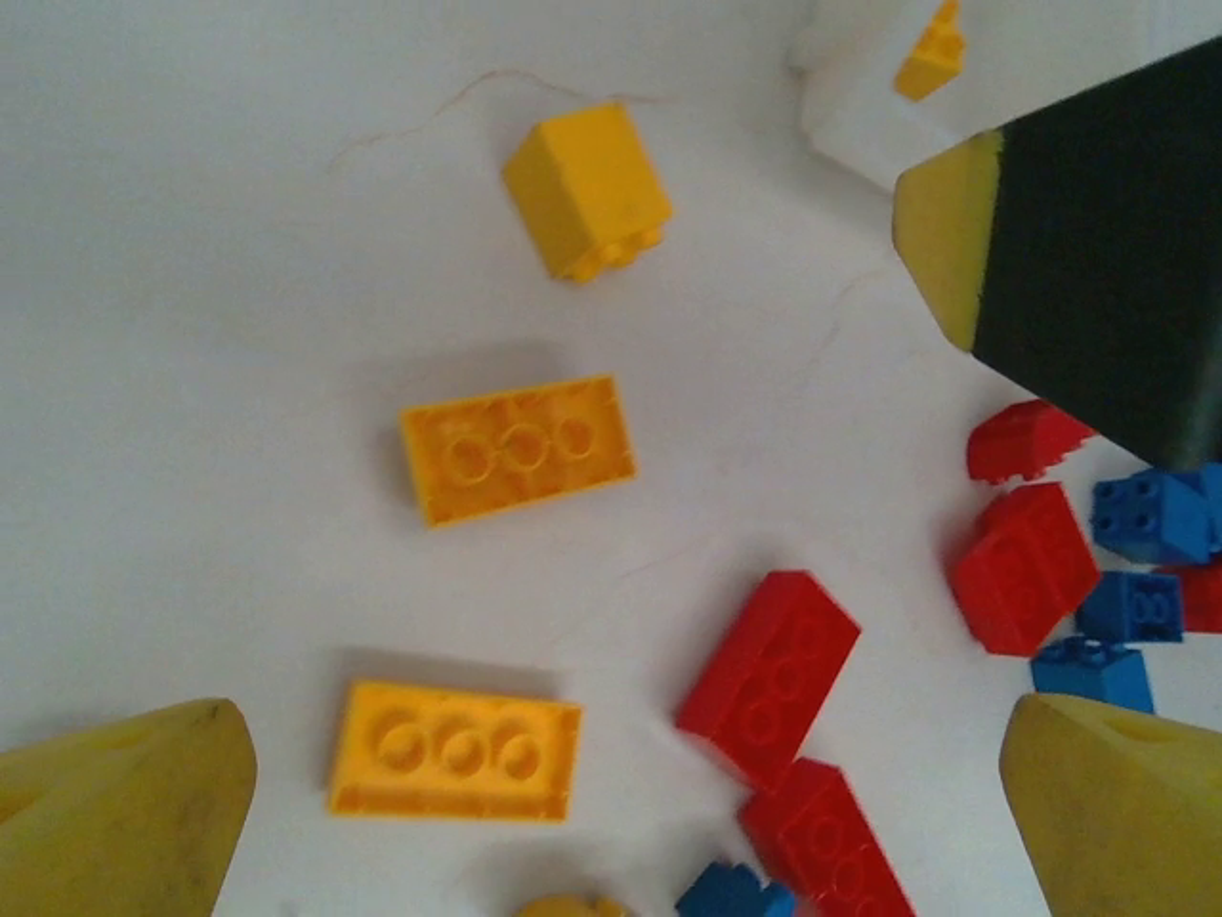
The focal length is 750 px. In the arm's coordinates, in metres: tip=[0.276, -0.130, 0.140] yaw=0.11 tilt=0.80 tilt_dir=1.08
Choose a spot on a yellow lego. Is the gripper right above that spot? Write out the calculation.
Yellow lego: at (583, 186)
Spot straight below the gripper: (390, 667)
Error right in the image ≈ 0.040 m
Error up in the image ≈ 0.132 m
Image right, in the arm's axes = (cos(yaw), sin(yaw)) = (cos(0.11), sin(0.11)) = (0.994, 0.110)
Image up, in the arm's axes = (-sin(yaw), cos(yaw)) = (-0.110, 0.994)
Move = error right × image right + error up × image up = 0.040 × (0.994, 0.110) + 0.132 × (-0.110, 0.994) = (0.025, 0.136) m
New position = tip + move = (0.276, -0.130) + (0.025, 0.136) = (0.301, 0.006) m
Distance to move = √(0.025² + 0.136²) = 0.138 m
Lined up (within 0.02 m)? 0.138 ≥ 0.02, so no
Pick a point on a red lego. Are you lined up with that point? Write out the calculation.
Red lego: at (753, 705)
Spot straight below the gripper: (390, 667)
Error right in the image ≈ 0.105 m
Error up in the image ≈ -0.016 m
Image right, in the arm's axes = (cos(yaw), sin(yaw)) = (cos(0.11), sin(0.11)) = (0.994, 0.110)
Image up, in the arm's axes = (-sin(yaw), cos(yaw)) = (-0.110, 0.994)
Move = error right × image right + error up × image up = 0.105 × (0.994, 0.110) + (-0.016) × (-0.110, 0.994) = (0.106, -0.004) m
New position = tip + move = (0.276, -0.130) + (0.106, -0.004) = (0.382, -0.134) m
Distance to move = √(0.106² + (-0.004)²) = 0.106 m
Lined up (within 0.02 m)? 0.106 ≥ 0.02, so no
